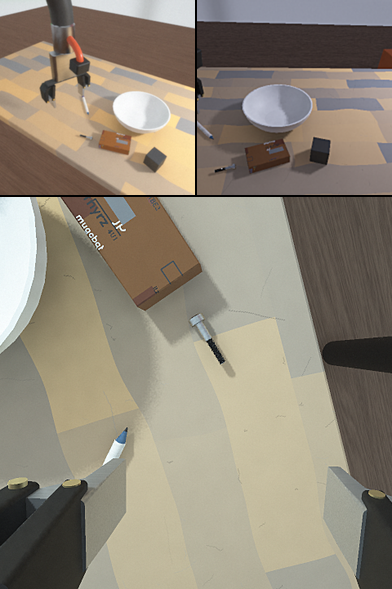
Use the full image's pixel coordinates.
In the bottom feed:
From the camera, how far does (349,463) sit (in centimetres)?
108.8

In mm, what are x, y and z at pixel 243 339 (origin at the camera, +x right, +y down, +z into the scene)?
(36, -39, 214)

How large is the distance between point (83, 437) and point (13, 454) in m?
0.05

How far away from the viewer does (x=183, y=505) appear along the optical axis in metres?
0.24

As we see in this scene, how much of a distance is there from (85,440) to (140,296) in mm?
115

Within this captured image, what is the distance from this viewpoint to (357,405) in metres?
1.05

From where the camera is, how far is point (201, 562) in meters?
0.24

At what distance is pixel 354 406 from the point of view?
1.05 metres

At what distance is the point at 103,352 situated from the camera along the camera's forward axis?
226 millimetres

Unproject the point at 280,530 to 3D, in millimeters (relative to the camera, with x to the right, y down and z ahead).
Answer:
(70, 112, 233)

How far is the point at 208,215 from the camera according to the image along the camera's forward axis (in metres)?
0.20

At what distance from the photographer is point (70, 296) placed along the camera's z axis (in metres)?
0.22
